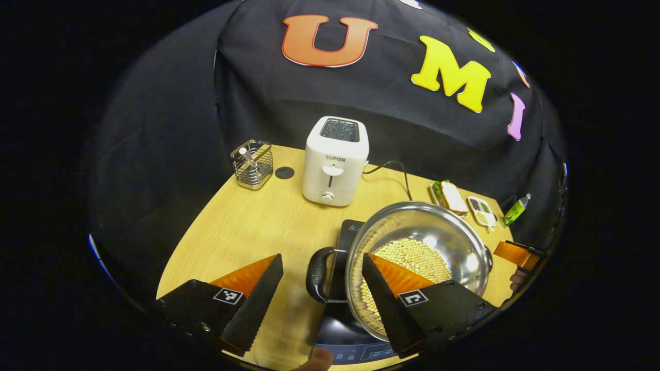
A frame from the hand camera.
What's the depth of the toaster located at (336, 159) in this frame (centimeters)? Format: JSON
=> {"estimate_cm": 27.4}
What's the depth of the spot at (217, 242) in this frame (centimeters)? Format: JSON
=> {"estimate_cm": 23.8}
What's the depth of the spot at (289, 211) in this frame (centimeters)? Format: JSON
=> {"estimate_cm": 32.8}
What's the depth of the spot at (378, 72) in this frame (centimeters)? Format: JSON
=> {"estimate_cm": 35.4}
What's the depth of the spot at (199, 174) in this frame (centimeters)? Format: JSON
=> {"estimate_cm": 47.6}
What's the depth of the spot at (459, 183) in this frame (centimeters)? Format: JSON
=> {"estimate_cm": 59.2}
